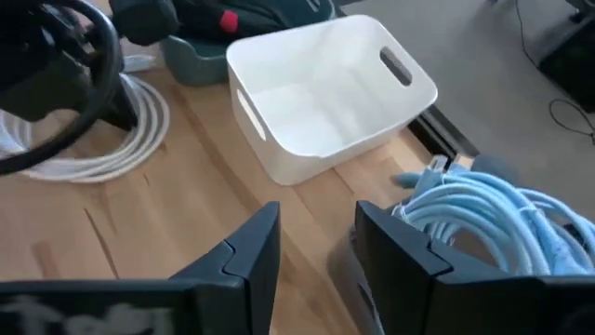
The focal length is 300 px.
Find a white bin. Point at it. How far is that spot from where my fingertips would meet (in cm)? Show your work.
Where the fingertips would meet: at (325, 218), depth ~ 10.9 cm
White bin: at (325, 94), depth ~ 39.2 cm
Forward = object depth - fingertip depth = 39.2 - 10.9 = 28.3 cm
Right of the fingertips ~ 2.8 cm
Down from the fingertips ~ -11.2 cm
Total distance = sqrt(forward**2 + right**2 + down**2) = sqrt(28.3**2 + 2.8**2 + (-11.2)**2) = 30.6 cm
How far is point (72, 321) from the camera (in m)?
0.033
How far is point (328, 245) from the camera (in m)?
0.299
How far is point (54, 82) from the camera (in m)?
0.183
